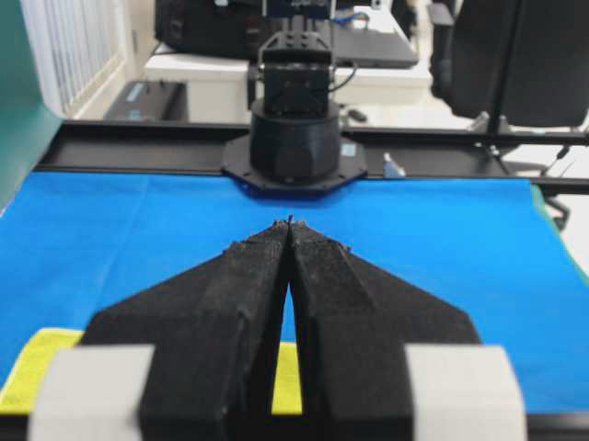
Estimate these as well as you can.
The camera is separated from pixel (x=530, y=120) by 166.1 centimetres.
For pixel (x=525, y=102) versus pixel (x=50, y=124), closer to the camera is pixel (x=50, y=124).
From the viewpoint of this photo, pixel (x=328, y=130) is 74.1 centimetres away.
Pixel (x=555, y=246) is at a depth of 68.0 centimetres.
